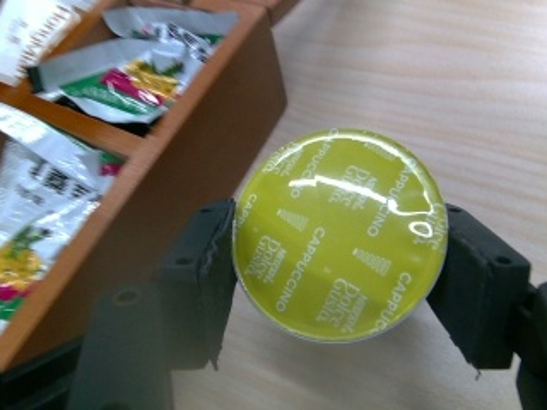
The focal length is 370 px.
What's the distance to the wooden box at pixel (x=216, y=128) from the camera position (mm)? Answer in JSON.
Answer: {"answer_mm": 131}
How far away does the round coffee capsule at pixel (x=341, y=234) sit from the point where this was shot (mm)? Answer in JSON.
Answer: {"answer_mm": 78}
Depth to the spot at pixel (x=248, y=251), please. Answer in mm. Answer in JSON.
Answer: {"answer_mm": 83}
